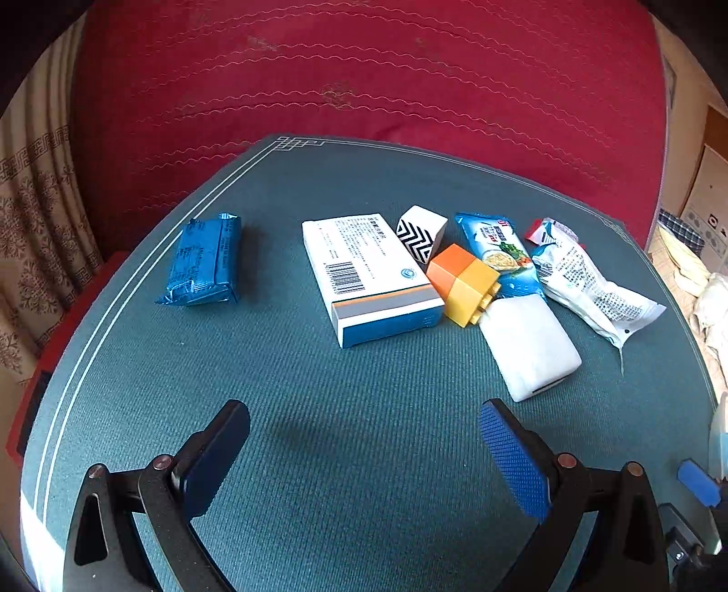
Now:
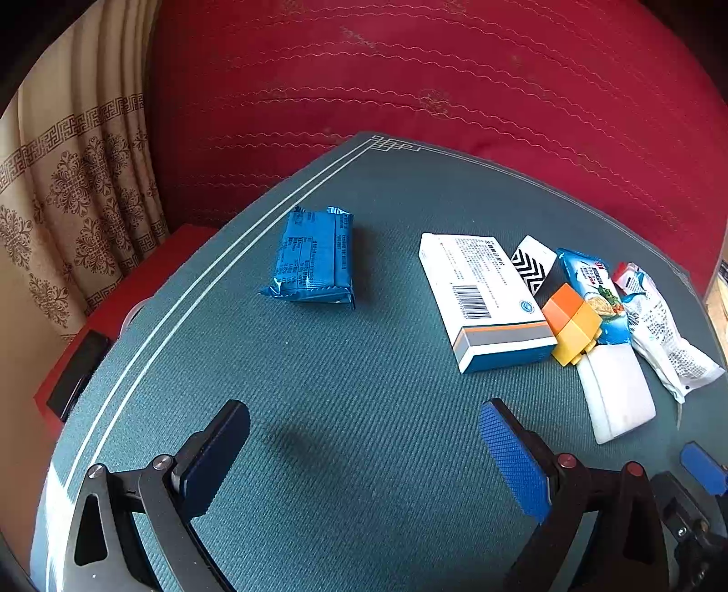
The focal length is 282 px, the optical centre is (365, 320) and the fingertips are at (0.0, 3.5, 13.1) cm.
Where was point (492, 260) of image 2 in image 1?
[372, 235]
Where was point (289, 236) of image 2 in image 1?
[181, 247]
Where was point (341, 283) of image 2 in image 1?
[220, 282]
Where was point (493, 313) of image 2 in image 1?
[368, 284]
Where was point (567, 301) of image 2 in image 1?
[452, 260]
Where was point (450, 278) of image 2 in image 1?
[324, 258]
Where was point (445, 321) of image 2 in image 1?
[325, 301]
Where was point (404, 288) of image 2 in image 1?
[288, 276]
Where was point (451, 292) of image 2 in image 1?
[325, 272]
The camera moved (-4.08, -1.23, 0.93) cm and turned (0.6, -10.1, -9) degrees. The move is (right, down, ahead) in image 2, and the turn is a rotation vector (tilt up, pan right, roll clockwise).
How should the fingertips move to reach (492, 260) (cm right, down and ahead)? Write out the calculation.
Same point in image 1: (372, 235)
Lens distortion: too large to triangulate
Depth ≈ 18.1 cm
Right of the camera ≈ 8.9 cm
Down from the camera ≈ -4.2 cm
Offset = (right, down, depth) - fingertips = (8.9, -4.2, 18.1) - (0.0, 3.5, 13.1) = (8.9, -7.7, 5.0) cm
Between the fingers? no
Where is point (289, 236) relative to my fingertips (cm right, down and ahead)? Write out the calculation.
Same point in image 1: (181, 247)
Lens distortion: too large to triangulate
Depth ≈ 17.6 cm
Right of the camera ≈ -5.1 cm
Down from the camera ≈ -5.6 cm
Offset = (right, down, depth) - fingertips = (-5.1, -5.6, 17.6) - (0.0, 3.5, 13.1) = (-5.1, -9.1, 4.5) cm
Between the fingers? no
